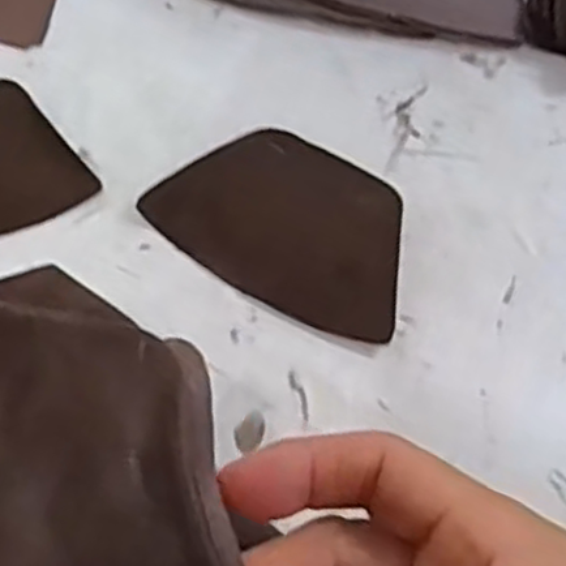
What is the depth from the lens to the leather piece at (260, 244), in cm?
36.6
